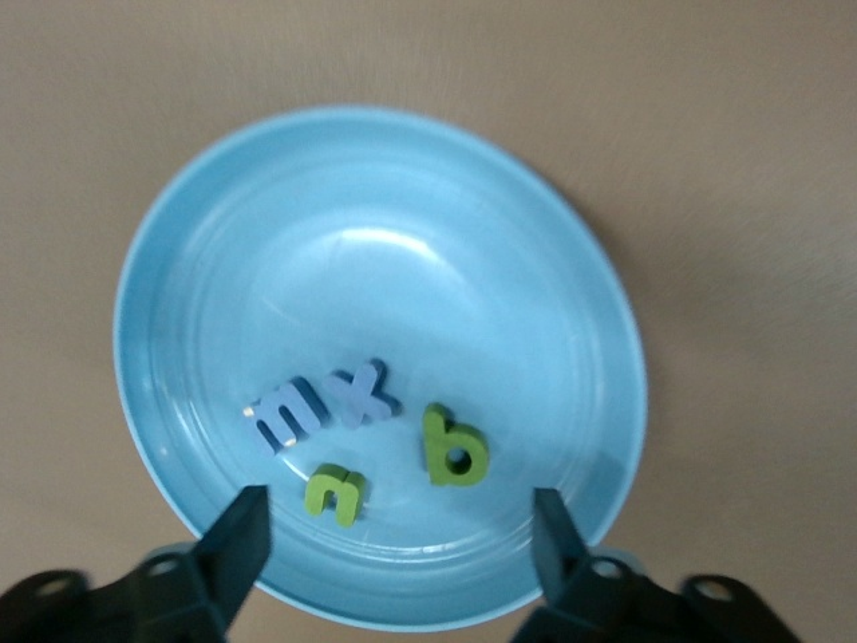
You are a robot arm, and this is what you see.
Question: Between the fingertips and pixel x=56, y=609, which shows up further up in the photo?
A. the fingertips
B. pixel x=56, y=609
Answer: A. the fingertips

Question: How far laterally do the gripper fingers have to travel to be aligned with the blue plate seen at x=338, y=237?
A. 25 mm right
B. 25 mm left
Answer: B. 25 mm left

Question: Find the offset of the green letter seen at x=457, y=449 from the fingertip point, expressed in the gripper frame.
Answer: 20 mm right, 11 mm up, 41 mm forward.

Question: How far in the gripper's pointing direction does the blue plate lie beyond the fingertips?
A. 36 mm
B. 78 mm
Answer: A. 36 mm

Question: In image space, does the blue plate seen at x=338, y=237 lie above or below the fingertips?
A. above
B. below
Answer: A. above

